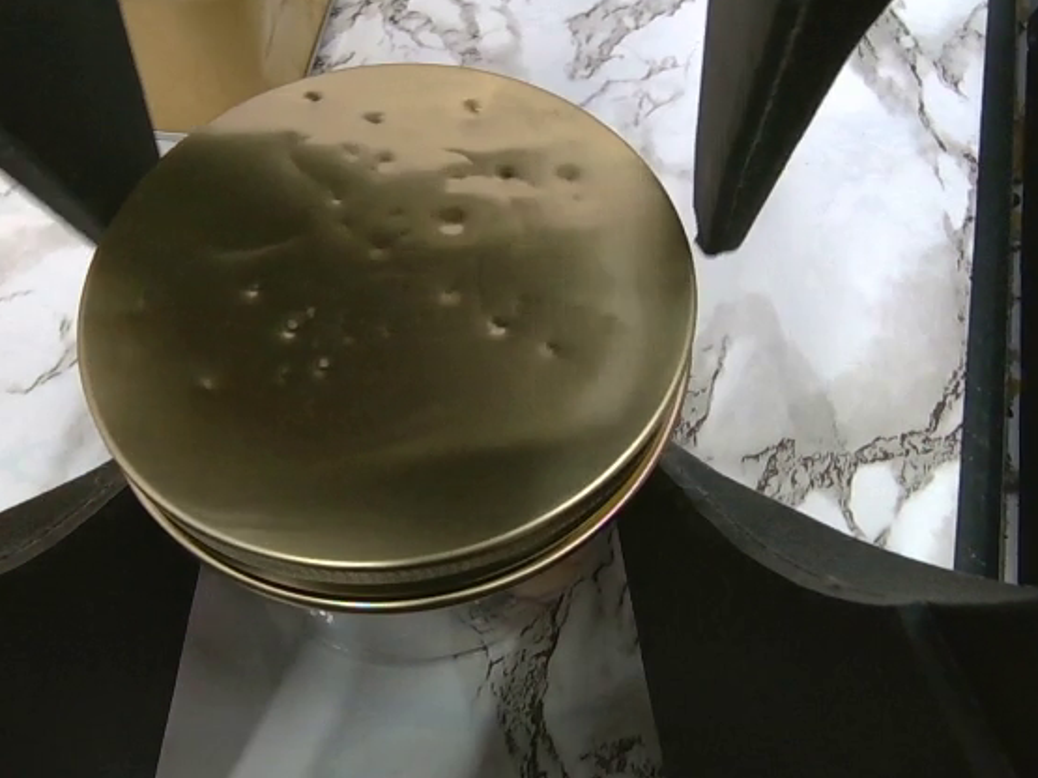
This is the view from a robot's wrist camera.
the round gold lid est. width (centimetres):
8
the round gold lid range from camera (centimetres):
9
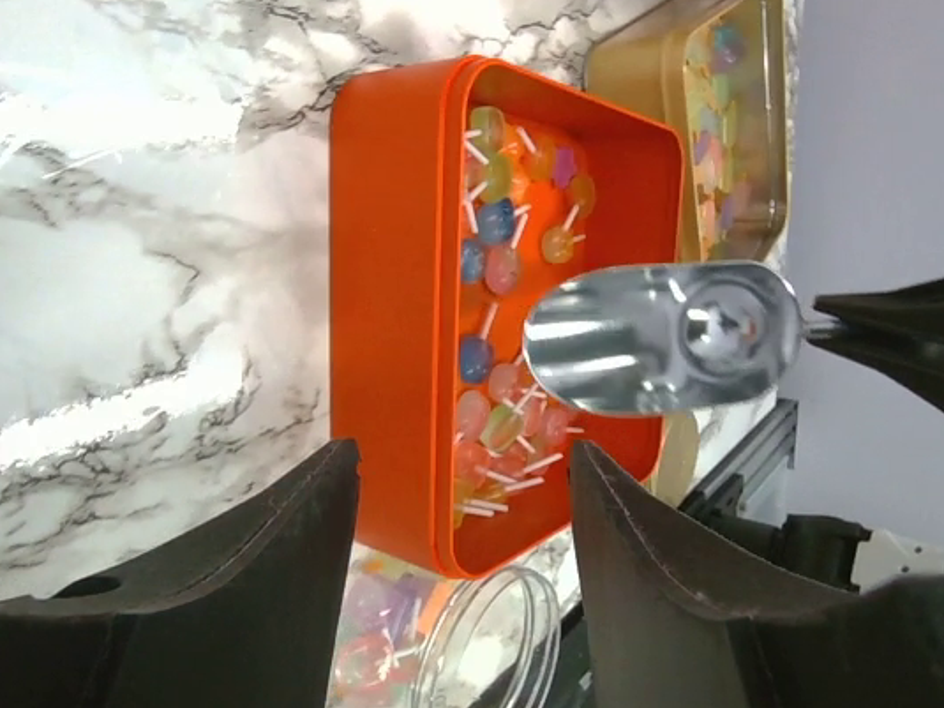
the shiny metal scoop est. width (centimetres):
6
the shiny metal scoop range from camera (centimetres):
26
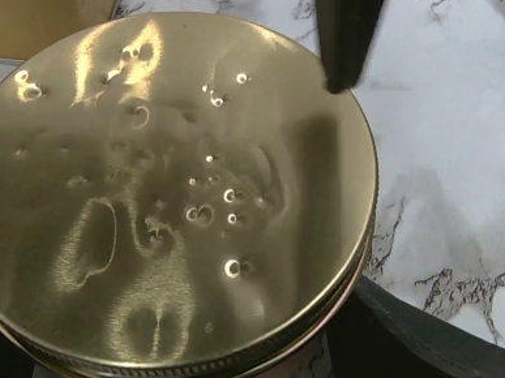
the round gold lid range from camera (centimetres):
9
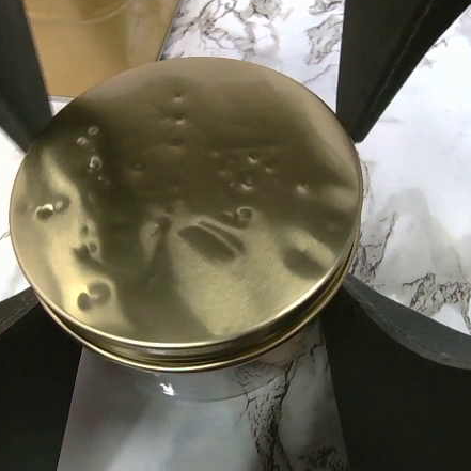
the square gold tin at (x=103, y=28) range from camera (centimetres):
17
